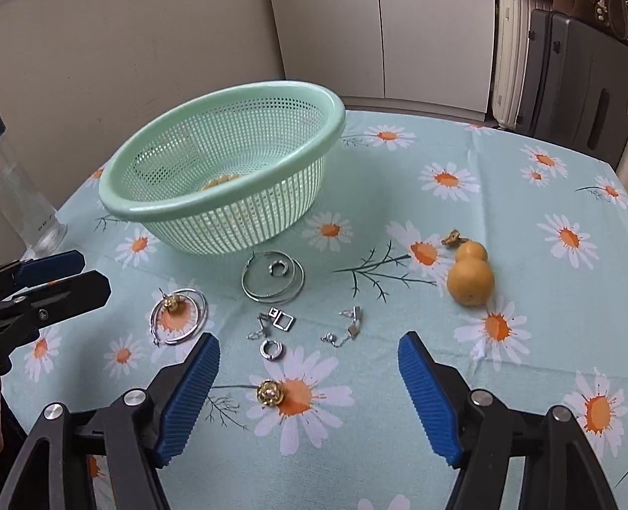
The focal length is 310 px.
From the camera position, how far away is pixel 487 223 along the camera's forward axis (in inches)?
8.78

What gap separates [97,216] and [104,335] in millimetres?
192

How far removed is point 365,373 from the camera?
6.36 inches

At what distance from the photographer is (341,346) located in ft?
0.573

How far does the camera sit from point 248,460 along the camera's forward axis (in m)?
0.134

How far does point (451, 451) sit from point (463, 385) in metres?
0.024

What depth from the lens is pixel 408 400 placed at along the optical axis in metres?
0.147

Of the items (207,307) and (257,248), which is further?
(257,248)

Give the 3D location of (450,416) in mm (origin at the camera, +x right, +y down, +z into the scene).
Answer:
(37, 43, 67)

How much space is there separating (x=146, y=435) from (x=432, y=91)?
1.513 metres

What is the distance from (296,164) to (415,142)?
0.676 feet

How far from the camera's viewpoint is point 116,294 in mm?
223

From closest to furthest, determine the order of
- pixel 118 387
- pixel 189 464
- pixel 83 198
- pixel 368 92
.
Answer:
1. pixel 189 464
2. pixel 118 387
3. pixel 83 198
4. pixel 368 92

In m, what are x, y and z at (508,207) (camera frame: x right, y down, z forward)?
(0.176, -0.043, 0.233)

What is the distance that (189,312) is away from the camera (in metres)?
0.203

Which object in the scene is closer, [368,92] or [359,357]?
[359,357]

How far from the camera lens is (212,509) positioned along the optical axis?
4.49 inches

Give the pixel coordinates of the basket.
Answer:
(221, 180)
